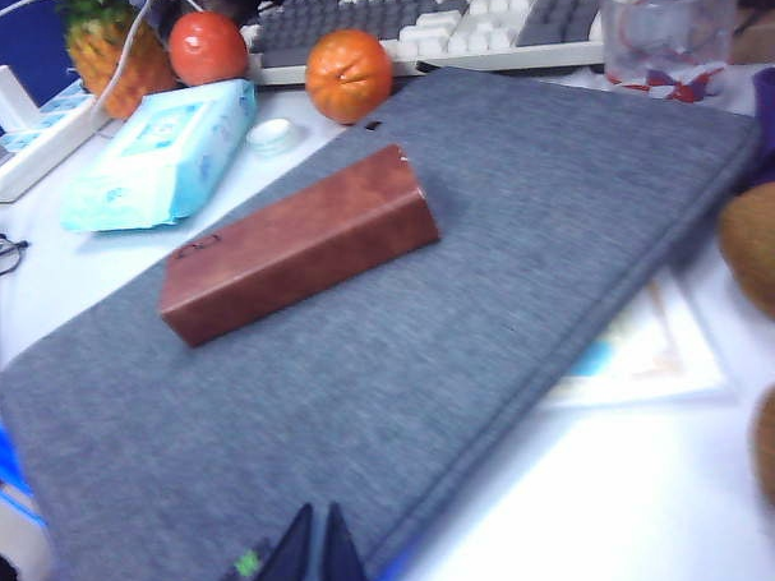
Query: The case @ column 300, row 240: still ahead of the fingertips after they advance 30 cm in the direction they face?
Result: No
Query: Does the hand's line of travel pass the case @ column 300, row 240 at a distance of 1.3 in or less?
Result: No
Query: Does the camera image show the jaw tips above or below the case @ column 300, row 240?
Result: Below
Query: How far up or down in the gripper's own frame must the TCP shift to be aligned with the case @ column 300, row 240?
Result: Down: 6.3 cm
